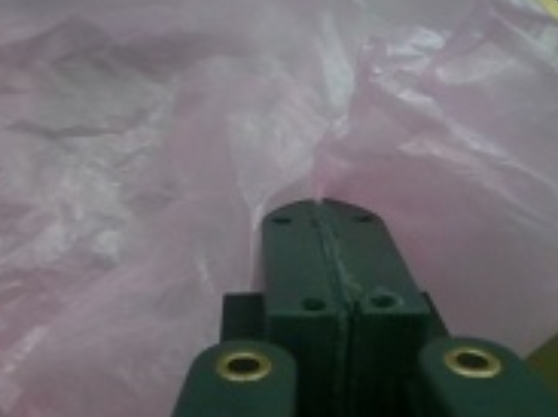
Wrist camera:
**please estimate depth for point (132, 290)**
0.144 m.

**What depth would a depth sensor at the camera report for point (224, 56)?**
0.167 m.

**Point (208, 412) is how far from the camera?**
0.064 m.

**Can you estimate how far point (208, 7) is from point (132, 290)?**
0.076 m.

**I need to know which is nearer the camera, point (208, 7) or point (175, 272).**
Point (175, 272).

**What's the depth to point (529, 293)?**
0.124 m.

